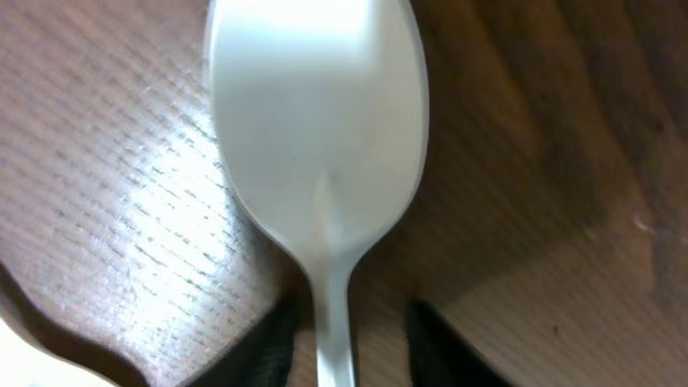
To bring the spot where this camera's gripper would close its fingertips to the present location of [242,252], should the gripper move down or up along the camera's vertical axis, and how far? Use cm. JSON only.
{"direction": "up", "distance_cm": 2.0}

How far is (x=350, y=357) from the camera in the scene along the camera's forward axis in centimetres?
10.3

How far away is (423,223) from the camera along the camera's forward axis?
86mm

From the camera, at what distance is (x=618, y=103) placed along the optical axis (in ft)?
0.25

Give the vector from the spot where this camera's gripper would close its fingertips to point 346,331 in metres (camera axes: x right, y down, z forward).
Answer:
(0.001, 0.004, 0.001)

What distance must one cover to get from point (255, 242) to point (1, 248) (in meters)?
0.06

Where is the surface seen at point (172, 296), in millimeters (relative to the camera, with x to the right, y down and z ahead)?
(-45, 26, 90)

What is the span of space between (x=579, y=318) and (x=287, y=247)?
92 mm

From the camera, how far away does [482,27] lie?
2.62 inches

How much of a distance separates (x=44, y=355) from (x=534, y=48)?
0.15 m

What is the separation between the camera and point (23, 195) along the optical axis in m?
0.08

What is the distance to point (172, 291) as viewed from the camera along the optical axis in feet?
0.29

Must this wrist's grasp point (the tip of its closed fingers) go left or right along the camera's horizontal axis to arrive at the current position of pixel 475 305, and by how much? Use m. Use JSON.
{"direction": "right", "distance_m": 0.038}

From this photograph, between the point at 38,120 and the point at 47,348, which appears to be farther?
the point at 47,348

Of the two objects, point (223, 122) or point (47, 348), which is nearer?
point (223, 122)

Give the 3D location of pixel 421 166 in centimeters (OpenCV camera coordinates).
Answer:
(1.6, -0.6, 7.6)

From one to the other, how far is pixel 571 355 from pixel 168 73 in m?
0.14

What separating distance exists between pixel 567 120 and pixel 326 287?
0.07 metres

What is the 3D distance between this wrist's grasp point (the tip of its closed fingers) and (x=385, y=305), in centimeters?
1.2

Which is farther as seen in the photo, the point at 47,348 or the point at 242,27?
the point at 47,348

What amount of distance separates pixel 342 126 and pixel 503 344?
0.09 m

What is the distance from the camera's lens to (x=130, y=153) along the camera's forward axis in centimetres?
7.2

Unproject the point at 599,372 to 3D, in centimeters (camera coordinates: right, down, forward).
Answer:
(8.7, 6.1, 11.8)

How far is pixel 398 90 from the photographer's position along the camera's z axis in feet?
0.22

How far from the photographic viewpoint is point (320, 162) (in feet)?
0.23
